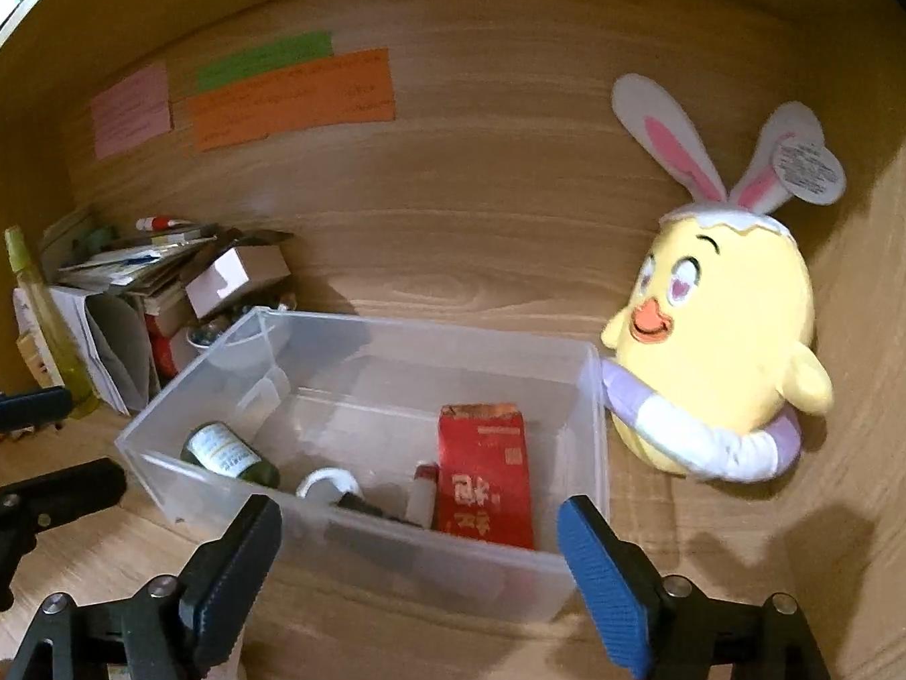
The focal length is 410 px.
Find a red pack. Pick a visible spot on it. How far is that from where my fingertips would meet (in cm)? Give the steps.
Where the fingertips would meet: pixel (420, 507), depth ≈ 12.9 cm
Red pack: pixel (482, 499), depth ≈ 23.7 cm
Ahead = object depth - fingertip depth = 23.7 - 12.9 = 10.8 cm
Right of the fingertips ≈ 3.7 cm
Down from the fingertips ≈ 2.6 cm
Distance = √(ahead² + right² + down²) = √(10.8² + 3.7² + 2.6²) = 11.7 cm
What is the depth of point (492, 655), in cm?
17.2
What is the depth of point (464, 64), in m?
0.24
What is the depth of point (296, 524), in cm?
17.6
